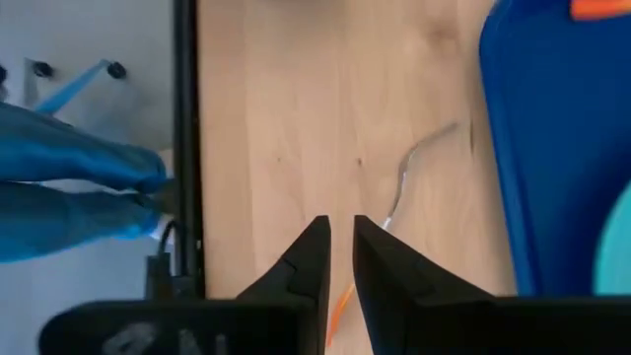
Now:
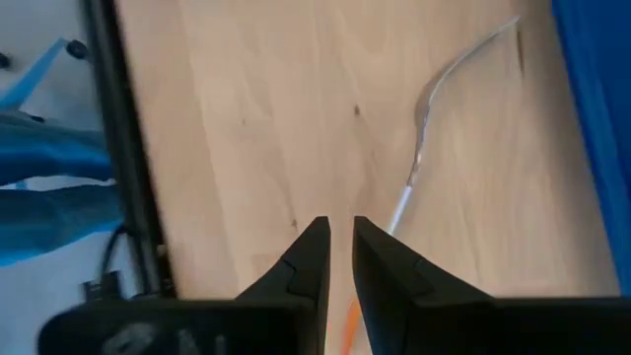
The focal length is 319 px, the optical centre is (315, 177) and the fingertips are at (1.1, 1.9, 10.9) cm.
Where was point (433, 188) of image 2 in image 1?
[405, 223]
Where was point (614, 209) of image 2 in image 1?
[520, 256]
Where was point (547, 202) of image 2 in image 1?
[481, 246]
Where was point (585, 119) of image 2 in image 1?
[503, 185]
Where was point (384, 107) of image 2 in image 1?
[378, 162]
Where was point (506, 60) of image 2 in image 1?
[462, 142]
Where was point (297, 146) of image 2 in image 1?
[315, 181]
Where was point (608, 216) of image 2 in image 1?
[517, 261]
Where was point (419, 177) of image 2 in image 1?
[397, 214]
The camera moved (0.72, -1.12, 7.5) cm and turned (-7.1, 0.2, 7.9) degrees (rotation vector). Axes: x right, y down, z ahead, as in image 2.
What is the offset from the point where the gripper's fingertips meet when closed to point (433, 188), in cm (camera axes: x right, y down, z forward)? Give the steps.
Match in image 1: (405, 223)
Lens distortion: small
Without the rotation = (405, 223) rotated by (7.1, -0.2, -7.9) degrees = (406, 171)
Disparity in x = 406 - 433 = -27 px
Pixels from centre = 406 - 315 = 91 px
Depth = (focal length * move right - pixels from centre * move ahead) / disparity = (319 * 0.72 - 91 * 7.5) / (-27) = (229.68 - 682.5) / (-27) = -452.82 / (-27) = 16.8 cm
Right of the camera = (x - centre x) * depth / focal length = (433 - 315) * 16.8 / 319 = 6.2 cm
Down from the camera = (y - centre y) * depth / focal length = (188 - 177) * 16.8 / 319 = 0.6 cm
From the fingertips = (right, down, depth) - fingertips = (6.2, 0.6, 16.8) - (1.1, 1.9, 10.9) = (5.1, -1.3, 5.9) cm
If I closed now, would that point be between the fingertips? no
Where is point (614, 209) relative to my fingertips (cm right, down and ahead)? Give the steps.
Match in image 1: (520, 256)
Lens distortion: small
Without the rotation = (520, 256) rotated by (7.1, -0.2, -7.9) degrees = (521, 187)
Disparity in x = 521 - 614 = -93 px
Pixels from centre = 521 - 315 = 206 px
Depth = (focal length * move right - pixels from centre * move ahead) / disparity = (319 * 0.72 - 206 * 7.5) / (-93) = (229.68 - 1545) / (-93) = -1315.32 / (-93) = 14.1 cm
Right of the camera: about 13.5 cm
Down from the camera: about 1.4 cm
From the fingertips = (right, down, depth) - fingertips = (13.5, 1.4, 14.1) - (1.1, 1.9, 10.9) = (12.4, -0.5, 3.2) cm
If I closed now, would that point be between the fingertips? no
